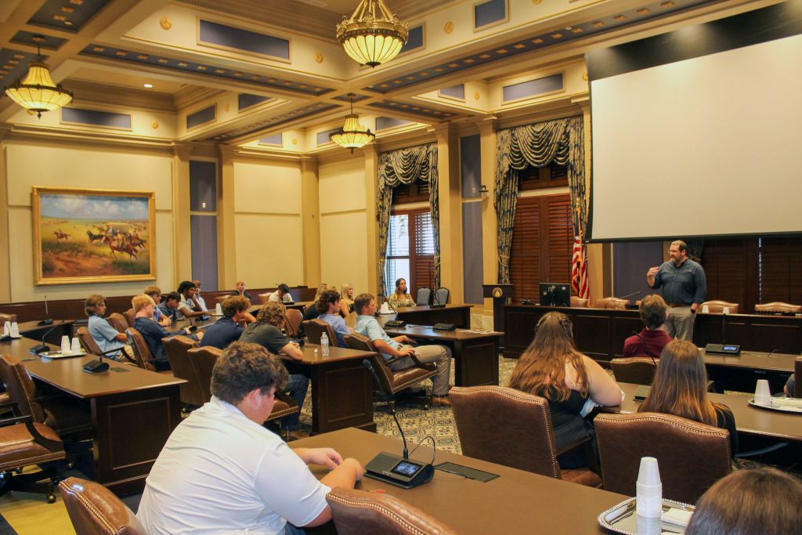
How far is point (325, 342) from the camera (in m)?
5.746
